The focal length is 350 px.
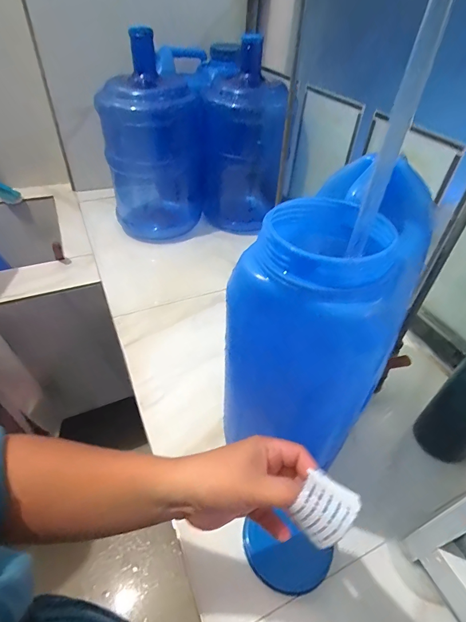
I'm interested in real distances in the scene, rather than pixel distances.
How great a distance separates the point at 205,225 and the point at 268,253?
871 millimetres

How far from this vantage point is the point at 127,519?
325 mm

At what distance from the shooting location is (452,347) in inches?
26.51

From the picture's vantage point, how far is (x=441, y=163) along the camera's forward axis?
632 mm

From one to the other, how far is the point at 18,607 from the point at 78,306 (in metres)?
0.749

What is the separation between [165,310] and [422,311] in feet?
1.884

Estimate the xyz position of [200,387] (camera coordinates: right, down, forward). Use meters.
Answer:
(-0.062, 0.146, 0.663)

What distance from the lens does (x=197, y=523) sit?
0.325m

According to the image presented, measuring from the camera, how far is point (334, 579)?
0.463 meters

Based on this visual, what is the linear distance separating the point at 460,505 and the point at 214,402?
1.318 ft

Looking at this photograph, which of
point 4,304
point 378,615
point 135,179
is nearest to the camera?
point 378,615

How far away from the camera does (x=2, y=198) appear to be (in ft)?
3.773

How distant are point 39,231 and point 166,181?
526 millimetres

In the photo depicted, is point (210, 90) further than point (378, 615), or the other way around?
point (210, 90)

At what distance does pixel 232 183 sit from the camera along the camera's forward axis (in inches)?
40.79

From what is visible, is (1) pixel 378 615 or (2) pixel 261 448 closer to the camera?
(2) pixel 261 448

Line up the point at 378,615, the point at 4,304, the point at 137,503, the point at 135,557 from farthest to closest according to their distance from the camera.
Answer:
the point at 135,557 → the point at 4,304 → the point at 378,615 → the point at 137,503

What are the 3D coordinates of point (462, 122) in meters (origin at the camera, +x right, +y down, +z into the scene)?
(0.379, -0.312, 0.576)

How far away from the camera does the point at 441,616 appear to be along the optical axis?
0.442 m

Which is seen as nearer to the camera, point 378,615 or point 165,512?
point 165,512

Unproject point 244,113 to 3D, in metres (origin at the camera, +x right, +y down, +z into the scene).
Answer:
(0.029, -0.494, 0.872)

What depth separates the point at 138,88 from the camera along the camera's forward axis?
0.819 metres

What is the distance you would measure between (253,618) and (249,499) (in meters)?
0.256
